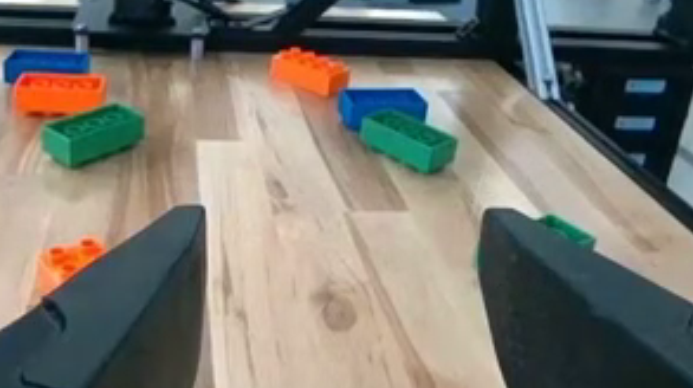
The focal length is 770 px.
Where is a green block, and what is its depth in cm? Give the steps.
Pixel: (393, 133)
Edge pixels: (364, 120), (450, 160)
Span in the image = sqrt((450 - 364)^2 + (160 - 120)^2) = 95 px
Actual span ≈ 6.9 cm
Depth = focal length * actual span / span in the image = 770 * 6.9 / 95 = 55.9 cm
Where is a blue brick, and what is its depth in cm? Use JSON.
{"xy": [27, 60], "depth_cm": 63.8}
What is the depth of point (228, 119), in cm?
59.9
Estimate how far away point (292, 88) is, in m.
0.671
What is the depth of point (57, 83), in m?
0.581
